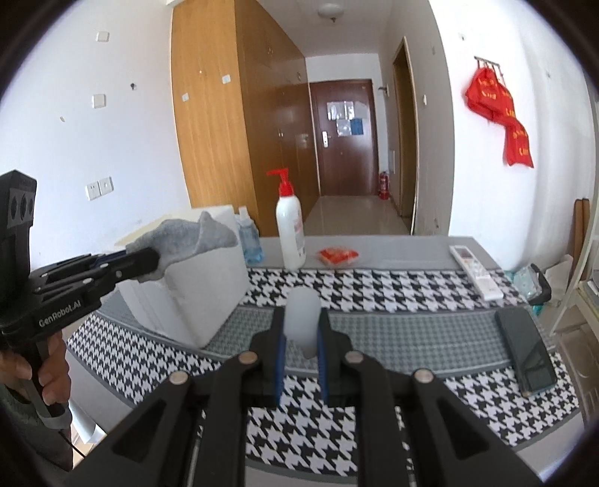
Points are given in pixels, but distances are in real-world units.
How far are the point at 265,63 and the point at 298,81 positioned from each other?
4.146ft

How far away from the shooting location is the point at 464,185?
1.048 m

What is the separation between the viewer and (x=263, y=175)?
1.624 metres

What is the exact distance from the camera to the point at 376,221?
267.3cm

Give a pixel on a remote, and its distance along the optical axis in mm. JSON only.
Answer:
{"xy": [476, 272], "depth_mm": 343}

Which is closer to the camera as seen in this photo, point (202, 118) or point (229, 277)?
point (229, 277)

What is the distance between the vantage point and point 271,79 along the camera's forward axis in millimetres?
1611

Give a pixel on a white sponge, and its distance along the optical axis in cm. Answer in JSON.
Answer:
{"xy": [301, 320], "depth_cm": 9.8}

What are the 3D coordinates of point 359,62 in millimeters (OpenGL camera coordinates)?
(976, 3133, -2663)

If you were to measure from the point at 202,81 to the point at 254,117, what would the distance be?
0.491 metres

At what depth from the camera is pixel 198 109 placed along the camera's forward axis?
1.267 meters

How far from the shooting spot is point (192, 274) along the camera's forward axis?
27.4 cm

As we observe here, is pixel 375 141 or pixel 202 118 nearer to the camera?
pixel 202 118

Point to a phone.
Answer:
(528, 356)

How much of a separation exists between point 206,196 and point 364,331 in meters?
1.618

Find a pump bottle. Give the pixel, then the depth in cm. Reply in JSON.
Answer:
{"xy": [290, 232], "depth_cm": 43.1}

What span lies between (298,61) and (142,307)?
355.2 cm

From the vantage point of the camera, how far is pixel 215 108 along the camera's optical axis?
1.250 metres

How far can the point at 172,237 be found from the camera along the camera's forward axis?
0.167m

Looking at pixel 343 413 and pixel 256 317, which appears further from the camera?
pixel 256 317

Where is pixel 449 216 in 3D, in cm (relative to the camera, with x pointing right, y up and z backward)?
(92.4, 23.9, -119.3)
